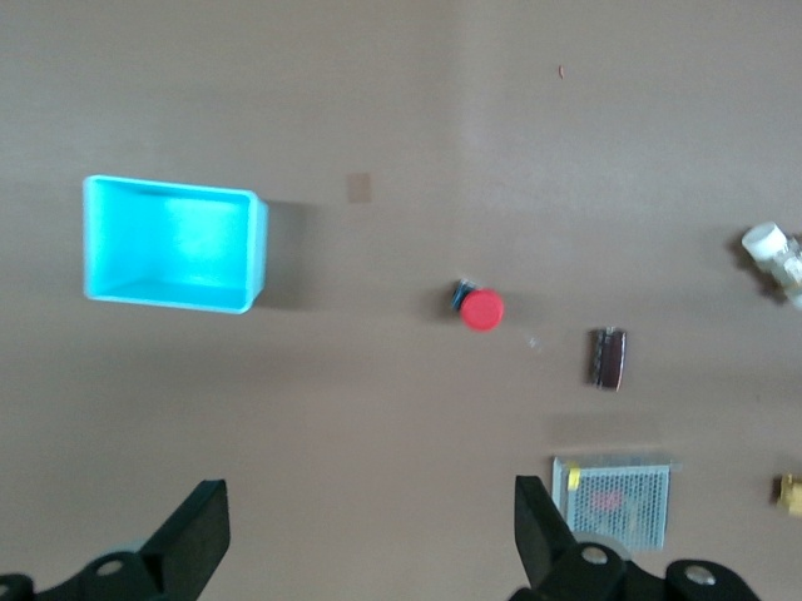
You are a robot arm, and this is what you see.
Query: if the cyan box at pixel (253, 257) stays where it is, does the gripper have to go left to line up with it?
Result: Yes.
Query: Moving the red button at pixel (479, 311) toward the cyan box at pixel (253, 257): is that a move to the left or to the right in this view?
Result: Left.
